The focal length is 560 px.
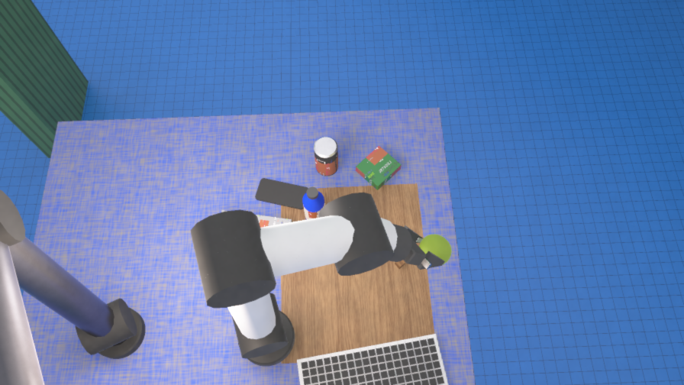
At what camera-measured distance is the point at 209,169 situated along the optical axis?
64.53 inches

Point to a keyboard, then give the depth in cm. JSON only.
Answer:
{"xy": [378, 365], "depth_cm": 139.1}

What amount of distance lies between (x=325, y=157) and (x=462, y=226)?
1180 mm

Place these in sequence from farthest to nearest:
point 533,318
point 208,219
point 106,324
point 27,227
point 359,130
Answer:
point 27,227 → point 533,318 → point 359,130 → point 106,324 → point 208,219

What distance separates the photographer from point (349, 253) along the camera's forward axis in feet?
3.174

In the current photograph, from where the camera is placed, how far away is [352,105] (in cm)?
278.6

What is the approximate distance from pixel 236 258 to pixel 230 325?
0.692m

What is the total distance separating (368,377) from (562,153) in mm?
1741

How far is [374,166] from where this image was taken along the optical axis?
1607 millimetres

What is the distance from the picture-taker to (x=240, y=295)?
849 mm

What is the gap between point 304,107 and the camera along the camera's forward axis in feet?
9.134

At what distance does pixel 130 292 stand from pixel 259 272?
2.666 feet

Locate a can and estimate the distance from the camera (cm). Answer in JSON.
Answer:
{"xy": [326, 156], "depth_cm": 151.8}

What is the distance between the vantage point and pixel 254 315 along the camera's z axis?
3.421 feet

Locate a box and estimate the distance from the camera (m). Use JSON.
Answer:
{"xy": [378, 167], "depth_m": 1.605}

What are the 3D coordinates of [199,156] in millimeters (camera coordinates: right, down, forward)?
(-421, -105, 1657)

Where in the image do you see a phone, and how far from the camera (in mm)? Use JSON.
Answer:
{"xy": [281, 193], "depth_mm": 1596}

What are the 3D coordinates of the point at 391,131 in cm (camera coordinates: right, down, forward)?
(14.9, -18.5, 169.0)

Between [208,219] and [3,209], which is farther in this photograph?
[3,209]

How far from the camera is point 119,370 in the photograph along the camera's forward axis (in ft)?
4.608

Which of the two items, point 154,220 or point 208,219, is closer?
point 208,219
